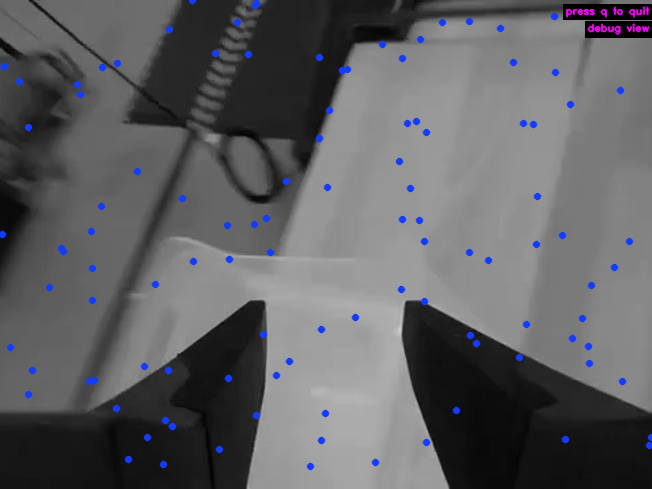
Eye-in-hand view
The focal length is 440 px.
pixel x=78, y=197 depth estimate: 199.1 centimeters.
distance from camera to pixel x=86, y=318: 170.7 centimeters.
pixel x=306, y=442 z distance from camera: 31.8 centimeters.
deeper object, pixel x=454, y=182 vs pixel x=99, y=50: Pixel x=99, y=50.
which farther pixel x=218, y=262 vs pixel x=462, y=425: Pixel x=218, y=262.
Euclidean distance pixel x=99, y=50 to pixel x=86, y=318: 155.1 centimeters.
